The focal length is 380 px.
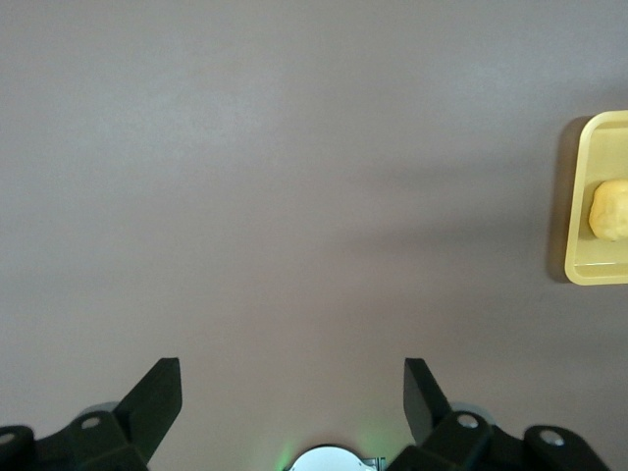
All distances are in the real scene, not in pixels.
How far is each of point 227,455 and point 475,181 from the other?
0.642 meters

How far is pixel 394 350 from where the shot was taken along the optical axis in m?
0.637

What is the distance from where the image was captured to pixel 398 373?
647mm

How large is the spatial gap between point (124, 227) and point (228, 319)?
220 millimetres

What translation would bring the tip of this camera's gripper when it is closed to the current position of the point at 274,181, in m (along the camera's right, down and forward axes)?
(-0.054, -0.151, 0.409)

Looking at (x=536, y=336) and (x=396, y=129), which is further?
(x=536, y=336)

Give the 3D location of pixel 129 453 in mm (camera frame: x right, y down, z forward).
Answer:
(-43, 49, 85)

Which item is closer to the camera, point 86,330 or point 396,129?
point 396,129

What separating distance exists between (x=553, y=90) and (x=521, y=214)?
0.594 feet

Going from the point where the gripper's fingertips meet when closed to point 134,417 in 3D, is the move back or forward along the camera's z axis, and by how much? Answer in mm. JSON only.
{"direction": "back", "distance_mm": 49}

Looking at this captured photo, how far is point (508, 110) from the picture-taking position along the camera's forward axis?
54.6cm

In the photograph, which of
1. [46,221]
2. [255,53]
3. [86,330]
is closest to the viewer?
[255,53]

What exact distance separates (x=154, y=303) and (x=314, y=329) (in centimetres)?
26.7

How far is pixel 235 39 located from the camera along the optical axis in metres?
0.528

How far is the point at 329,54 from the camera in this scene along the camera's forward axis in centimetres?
53.2

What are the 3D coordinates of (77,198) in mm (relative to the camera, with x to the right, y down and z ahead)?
(-371, -63, 583)

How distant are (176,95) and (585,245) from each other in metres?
0.662

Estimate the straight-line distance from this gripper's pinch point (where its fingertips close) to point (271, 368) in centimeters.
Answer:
51.4

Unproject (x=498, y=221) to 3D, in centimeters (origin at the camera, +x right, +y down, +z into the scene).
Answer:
(28.1, -2.8, 58.4)

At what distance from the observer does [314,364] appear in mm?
645

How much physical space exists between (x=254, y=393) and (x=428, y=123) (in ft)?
1.727

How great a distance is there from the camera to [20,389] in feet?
2.176

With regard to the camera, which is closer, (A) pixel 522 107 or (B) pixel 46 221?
(A) pixel 522 107

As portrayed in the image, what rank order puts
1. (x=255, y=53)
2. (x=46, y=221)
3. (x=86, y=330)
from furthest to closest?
(x=86, y=330)
(x=46, y=221)
(x=255, y=53)

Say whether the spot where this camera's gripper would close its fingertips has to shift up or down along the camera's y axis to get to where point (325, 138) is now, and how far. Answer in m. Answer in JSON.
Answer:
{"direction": "up", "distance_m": 0.210}

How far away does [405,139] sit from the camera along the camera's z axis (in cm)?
55.7

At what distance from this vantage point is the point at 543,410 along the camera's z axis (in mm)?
661
